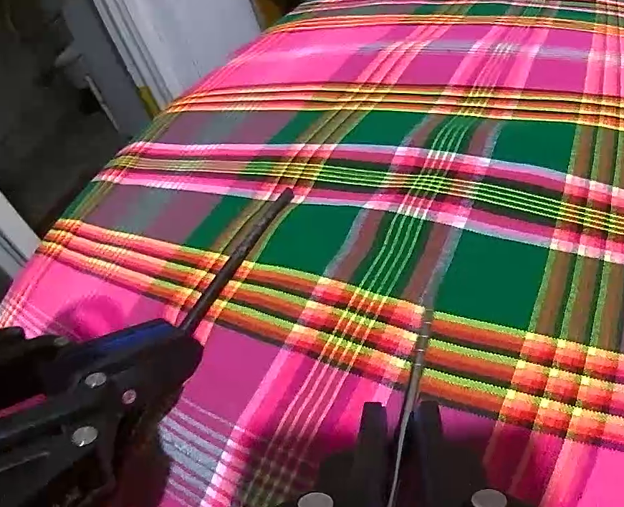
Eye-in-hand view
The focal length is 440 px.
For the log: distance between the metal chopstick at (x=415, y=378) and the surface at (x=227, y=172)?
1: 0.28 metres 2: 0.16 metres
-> 2
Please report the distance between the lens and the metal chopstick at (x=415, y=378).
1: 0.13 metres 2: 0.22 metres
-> 1
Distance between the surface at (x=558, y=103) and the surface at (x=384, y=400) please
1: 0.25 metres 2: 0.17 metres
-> 2
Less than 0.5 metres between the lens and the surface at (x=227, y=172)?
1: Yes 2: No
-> 1
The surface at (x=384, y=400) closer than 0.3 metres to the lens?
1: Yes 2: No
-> 1
